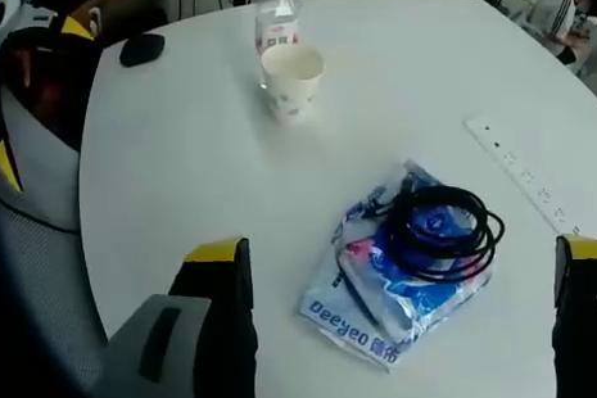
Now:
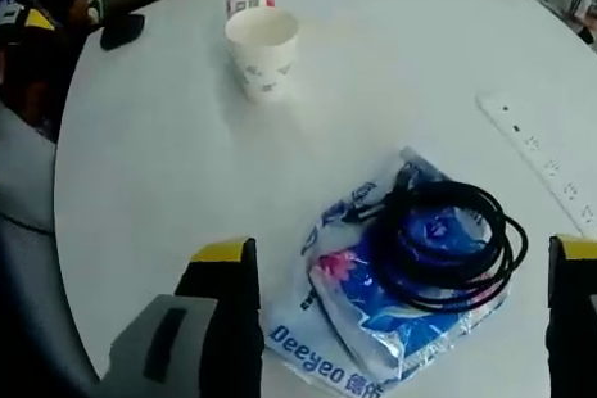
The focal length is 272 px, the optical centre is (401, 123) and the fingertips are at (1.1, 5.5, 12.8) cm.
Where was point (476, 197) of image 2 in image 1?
[465, 197]
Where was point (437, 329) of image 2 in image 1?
[440, 296]
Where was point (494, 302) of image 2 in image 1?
[484, 277]
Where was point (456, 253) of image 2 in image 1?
[451, 237]
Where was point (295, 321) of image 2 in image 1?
[328, 296]
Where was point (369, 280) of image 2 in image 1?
[385, 260]
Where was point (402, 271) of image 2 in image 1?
[411, 251]
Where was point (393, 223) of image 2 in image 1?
[402, 217]
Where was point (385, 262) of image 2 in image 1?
[397, 246]
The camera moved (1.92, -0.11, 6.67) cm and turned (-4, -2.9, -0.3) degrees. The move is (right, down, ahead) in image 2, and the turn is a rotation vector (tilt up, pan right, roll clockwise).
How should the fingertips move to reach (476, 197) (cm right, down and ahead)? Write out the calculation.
Match in image 1: (465, 197)
Lens distortion: small
With the camera's turn undone = (465, 197) rotated by (4, 2.9, 0.3) degrees = (478, 178)
Shift in y = 178 - 197 = -19 px
Pixels from centre = 178 - 123 = 55 px
Depth = (focal length * move down - pixels from centre * move ahead) / shift = (272 * (-0.11) - 55 * 6.67) / (-19) = (-29.92 - 366.85) / (-19) = -396.77 / (-19) = 20.9 cm
Right of the camera ~ 6.2 cm
Down from the camera ~ 6.0 cm
Offset = (right, down, depth) - fingertips = (6.2, 6.0, 20.9) - (1.1, 5.5, 12.8) = (5.1, 0.5, 8.1) cm
If I closed now, would that point be between the fingertips? no
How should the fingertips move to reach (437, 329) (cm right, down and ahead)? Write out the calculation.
Match in image 1: (440, 296)
Lens distortion: too large to triangulate
Depth by eye ~ 14.7 cm
Right of the camera ~ 2.5 cm
Down from the camera ~ 14.3 cm
Offset = (right, down, depth) - fingertips = (2.5, 14.3, 14.7) - (1.1, 5.5, 12.8) = (1.4, 8.8, 1.9) cm
If I closed now, would that point be between the fingertips? no
